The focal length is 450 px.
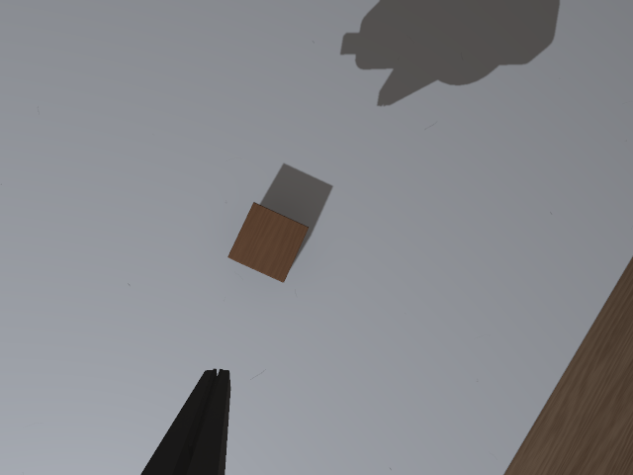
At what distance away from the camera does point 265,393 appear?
344mm

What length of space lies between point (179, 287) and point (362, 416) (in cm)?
17.4

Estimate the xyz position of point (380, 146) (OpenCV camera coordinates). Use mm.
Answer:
(53, -75, 372)

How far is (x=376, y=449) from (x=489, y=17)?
1.225 ft

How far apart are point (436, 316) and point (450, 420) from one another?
0.082 metres

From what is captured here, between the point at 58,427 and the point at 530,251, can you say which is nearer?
the point at 58,427

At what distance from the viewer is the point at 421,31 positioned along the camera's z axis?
0.385 m

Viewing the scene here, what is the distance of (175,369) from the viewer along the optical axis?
13.34 inches

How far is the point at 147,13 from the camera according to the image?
0.363 meters

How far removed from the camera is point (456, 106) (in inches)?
15.03

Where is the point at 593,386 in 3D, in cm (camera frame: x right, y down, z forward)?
(64.3, 34.5, 104.9)

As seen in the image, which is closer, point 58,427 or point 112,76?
point 58,427

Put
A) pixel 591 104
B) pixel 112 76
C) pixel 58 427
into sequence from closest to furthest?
pixel 58 427 < pixel 112 76 < pixel 591 104

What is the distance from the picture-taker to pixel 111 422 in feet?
1.085

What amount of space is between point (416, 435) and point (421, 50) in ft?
1.036

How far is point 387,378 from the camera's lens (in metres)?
0.354

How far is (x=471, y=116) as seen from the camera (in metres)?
0.382
